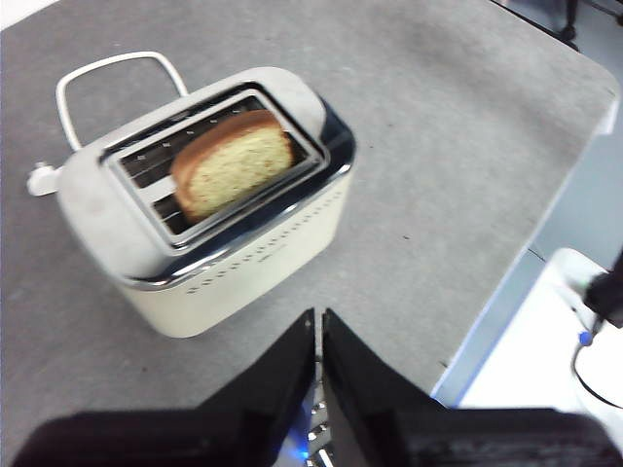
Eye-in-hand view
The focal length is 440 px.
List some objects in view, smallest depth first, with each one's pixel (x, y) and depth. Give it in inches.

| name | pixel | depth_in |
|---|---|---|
| bread slice | [221, 166] | 13.4 |
| cream toaster | [115, 192] | 14.0 |

